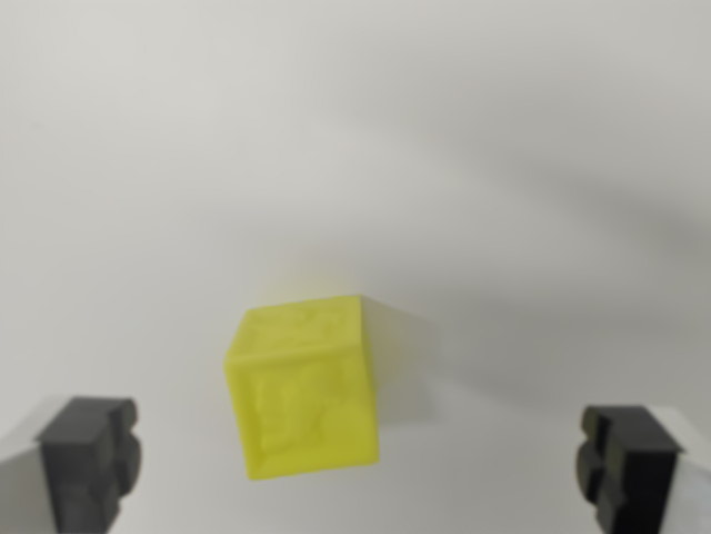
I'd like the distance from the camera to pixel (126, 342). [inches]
10.5
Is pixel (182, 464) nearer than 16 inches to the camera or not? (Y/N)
Y
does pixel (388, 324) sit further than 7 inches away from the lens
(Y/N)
Y
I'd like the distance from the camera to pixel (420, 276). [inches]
10.2
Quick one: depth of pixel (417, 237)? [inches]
10.0
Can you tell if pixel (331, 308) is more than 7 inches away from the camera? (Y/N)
Y
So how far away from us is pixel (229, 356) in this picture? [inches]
8.7
